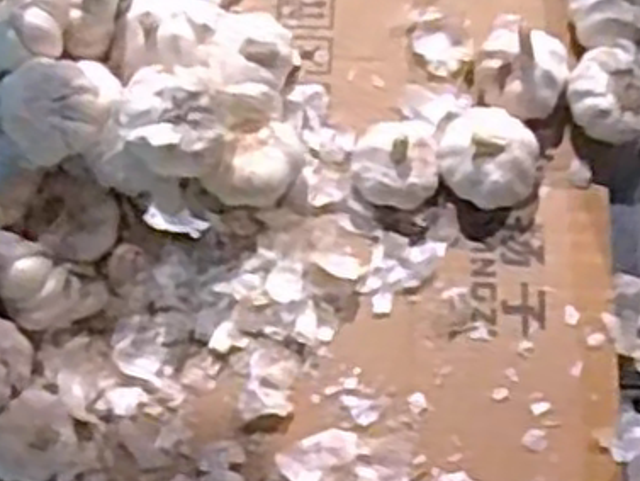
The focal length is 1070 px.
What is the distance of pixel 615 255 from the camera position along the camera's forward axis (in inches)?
25.19

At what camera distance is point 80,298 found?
1.984 feet

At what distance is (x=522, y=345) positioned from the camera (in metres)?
0.611

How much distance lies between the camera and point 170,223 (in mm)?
585

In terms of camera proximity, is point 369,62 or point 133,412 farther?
point 369,62

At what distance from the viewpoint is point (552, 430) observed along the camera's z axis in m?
0.596

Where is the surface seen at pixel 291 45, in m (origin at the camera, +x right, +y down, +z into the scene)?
(-0.018, -0.121, 0.663)

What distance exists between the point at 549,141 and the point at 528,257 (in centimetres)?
7.6

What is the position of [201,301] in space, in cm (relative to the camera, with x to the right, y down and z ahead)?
(-6.9, 3.5, 62.4)

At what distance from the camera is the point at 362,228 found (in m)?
0.635

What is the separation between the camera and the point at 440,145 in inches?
24.99

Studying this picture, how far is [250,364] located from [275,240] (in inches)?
2.84

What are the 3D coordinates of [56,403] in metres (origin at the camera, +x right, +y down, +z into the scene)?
(-0.143, 0.088, 0.588)

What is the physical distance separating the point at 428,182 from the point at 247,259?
0.375 feet

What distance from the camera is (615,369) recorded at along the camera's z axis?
60.4 cm

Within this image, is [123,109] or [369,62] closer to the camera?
[123,109]

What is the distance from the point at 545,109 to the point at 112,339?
287mm

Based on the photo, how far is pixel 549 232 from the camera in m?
0.634

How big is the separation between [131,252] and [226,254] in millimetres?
55

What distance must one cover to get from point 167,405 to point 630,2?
36.1 centimetres
